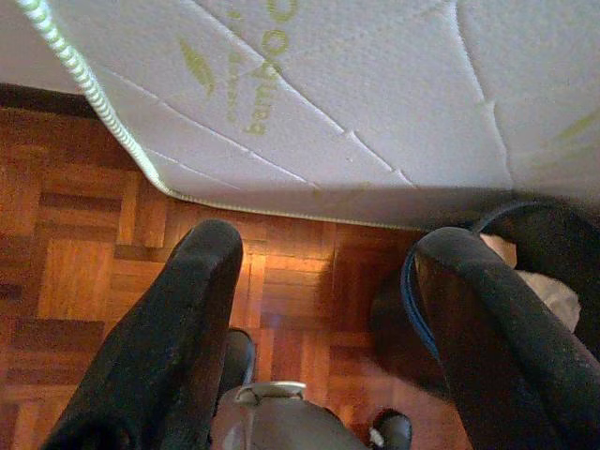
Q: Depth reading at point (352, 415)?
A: About 26.4 inches.
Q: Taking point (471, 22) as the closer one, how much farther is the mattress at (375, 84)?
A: Around 2.1 inches, I think.
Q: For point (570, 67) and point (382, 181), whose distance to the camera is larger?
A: Point (382, 181) lies farther out.
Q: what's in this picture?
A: two dark gripper fingers reach down over a brown wooden parquet floor, with a white quilted mattress at the top and a dark round bin on the right.
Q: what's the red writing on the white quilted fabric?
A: the writing on it is yellow-green, not red, and part of it reads "bamboo".
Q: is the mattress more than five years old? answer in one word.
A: unknown
